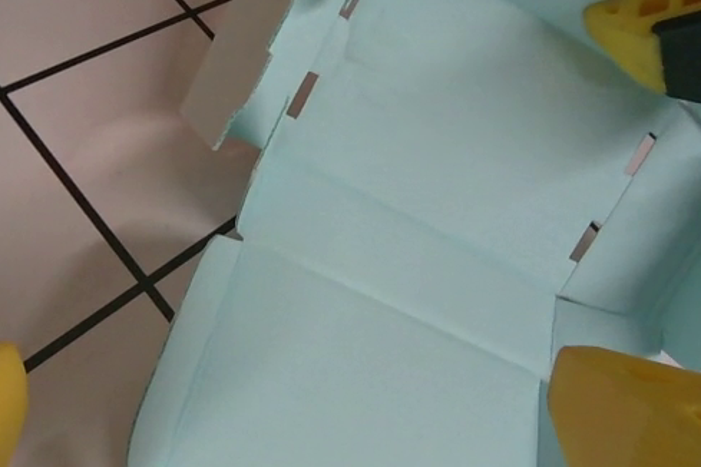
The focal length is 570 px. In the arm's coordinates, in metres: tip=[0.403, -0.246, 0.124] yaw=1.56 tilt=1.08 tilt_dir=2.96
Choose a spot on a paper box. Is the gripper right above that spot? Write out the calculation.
Paper box: pixel (357, 360)
Where the gripper would land: (181, 457)
Error right in the image ≈ 0.065 m
Error up in the image ≈ 0.036 m
Image right, in the arm's axes = (cos(yaw), sin(yaw)) = (cos(1.56), sin(1.56)) = (0.011, 1.000)
Image up, in the arm's axes = (-sin(yaw), cos(yaw)) = (-1.000, 0.011)
Move = error right × image right + error up × image up = 0.065 × (0.011, 1.000) + 0.036 × (-1.000, 0.011) = (-0.035, 0.065) m
New position = tip + move = (0.403, -0.246) + (-0.035, 0.065) = (0.368, -0.181) m
Length of the move = √((-0.035)² + 0.065²) = 0.074 m
Lined up (within 0.02 m)? 0.074 ≥ 0.02, so no
